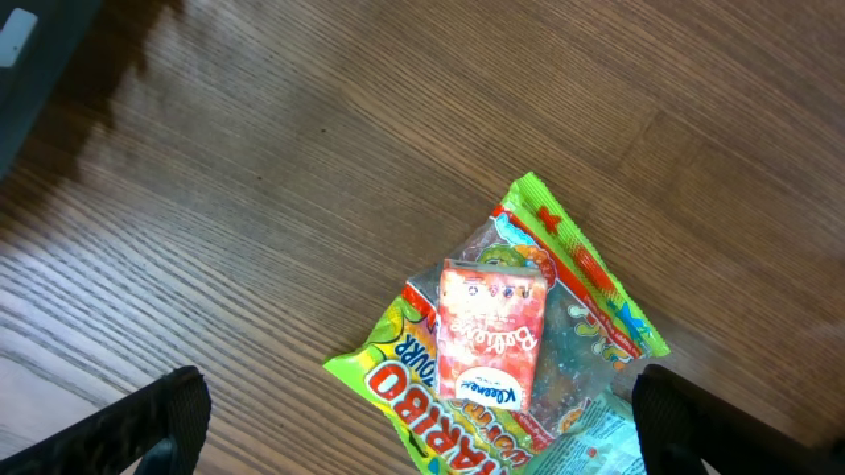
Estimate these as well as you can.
- TCP vertical move in camera frame for the Haribo bag at (465, 437): down
- TCP to the Haribo bag at (465, 437) along tool axis: 4.0 inches
- hand lateral shift for the Haribo bag at (465, 437): right: 1.0 inches
